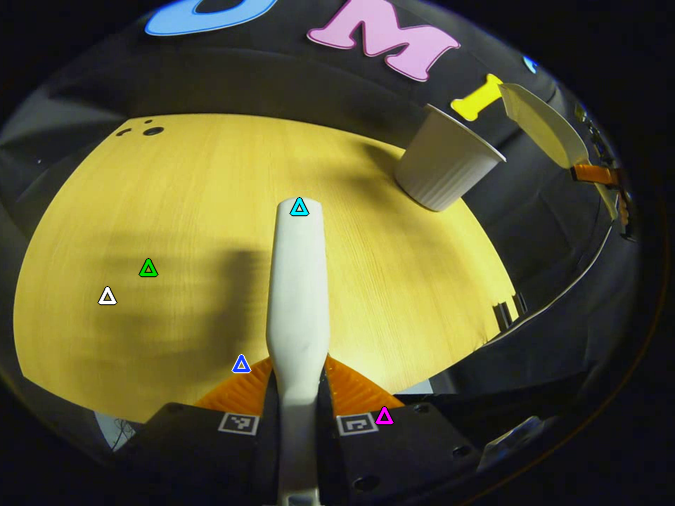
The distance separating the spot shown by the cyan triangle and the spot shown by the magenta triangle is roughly 14.9 centimeters.
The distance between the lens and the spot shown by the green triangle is 19.7 centimeters.
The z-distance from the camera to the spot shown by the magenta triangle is 6.8 centimeters.
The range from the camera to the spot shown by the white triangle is 15.2 centimeters.
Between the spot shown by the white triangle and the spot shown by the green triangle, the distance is 7.0 centimeters.
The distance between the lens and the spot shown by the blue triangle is 18.7 centimeters.
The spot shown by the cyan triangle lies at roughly 15.3 centimeters from the camera.
